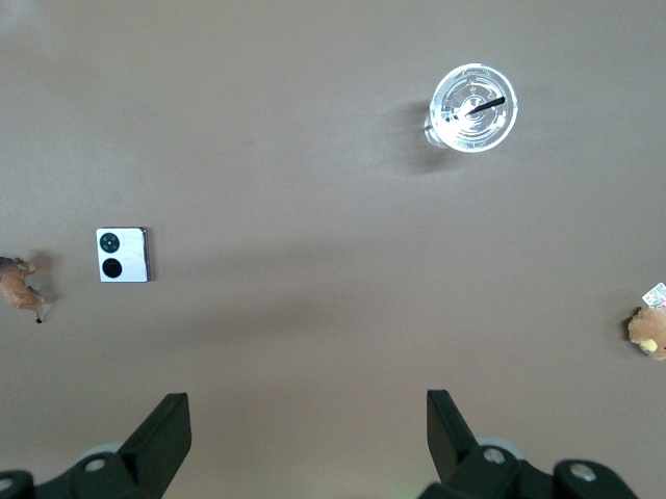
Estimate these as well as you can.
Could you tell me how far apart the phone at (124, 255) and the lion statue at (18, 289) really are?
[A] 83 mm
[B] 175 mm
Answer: B
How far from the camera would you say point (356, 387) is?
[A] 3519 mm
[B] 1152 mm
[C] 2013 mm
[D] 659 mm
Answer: D
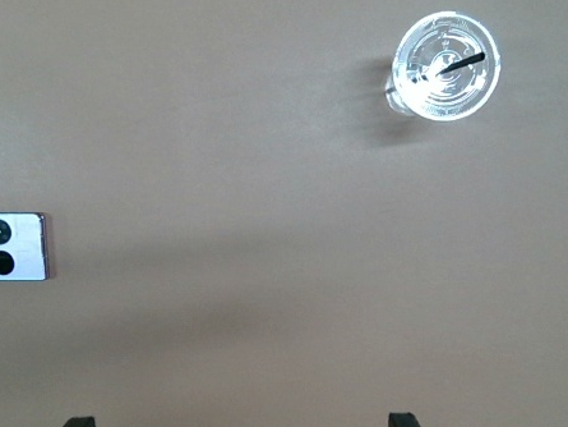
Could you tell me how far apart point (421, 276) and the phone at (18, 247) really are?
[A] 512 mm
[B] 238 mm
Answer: A
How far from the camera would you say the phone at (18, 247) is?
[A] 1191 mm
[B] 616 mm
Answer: B
